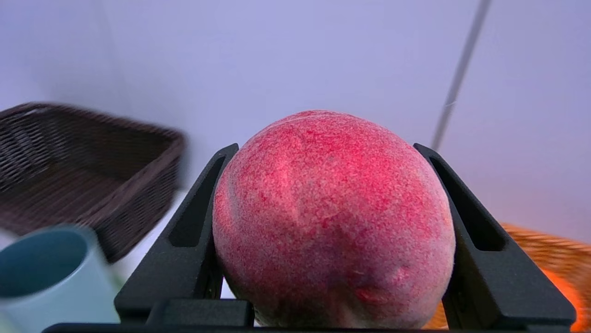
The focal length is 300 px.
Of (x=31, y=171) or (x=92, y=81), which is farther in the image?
(x=31, y=171)

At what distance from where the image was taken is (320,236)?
0.224ft

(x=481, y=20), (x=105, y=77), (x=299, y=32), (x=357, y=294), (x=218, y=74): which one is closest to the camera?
(x=357, y=294)

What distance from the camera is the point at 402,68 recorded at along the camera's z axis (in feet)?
0.900

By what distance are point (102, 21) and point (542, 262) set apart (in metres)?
0.580

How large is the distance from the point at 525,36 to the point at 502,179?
138mm

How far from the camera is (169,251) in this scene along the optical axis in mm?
81

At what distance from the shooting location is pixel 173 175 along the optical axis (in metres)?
0.410

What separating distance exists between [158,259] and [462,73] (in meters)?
0.276

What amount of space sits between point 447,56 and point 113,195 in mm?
355

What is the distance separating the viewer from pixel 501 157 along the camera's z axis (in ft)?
0.951

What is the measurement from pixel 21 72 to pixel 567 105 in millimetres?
720

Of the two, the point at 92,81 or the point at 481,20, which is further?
the point at 92,81

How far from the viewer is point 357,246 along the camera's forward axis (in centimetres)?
6.7

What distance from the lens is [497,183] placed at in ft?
1.007

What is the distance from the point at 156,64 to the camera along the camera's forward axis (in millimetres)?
377

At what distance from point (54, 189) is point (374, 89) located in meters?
0.503

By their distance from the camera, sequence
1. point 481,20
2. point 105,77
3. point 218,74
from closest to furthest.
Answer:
point 481,20 < point 218,74 < point 105,77

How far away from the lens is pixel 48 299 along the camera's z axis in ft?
0.713

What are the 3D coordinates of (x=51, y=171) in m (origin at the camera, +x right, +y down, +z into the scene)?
(-0.416, 0.002, 0.504)

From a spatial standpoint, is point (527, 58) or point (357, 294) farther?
point (527, 58)

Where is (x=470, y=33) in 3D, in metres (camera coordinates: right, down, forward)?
(0.140, -0.111, 0.242)

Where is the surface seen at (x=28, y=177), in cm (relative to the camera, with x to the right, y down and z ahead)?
(-44.0, 1.2, 48.6)
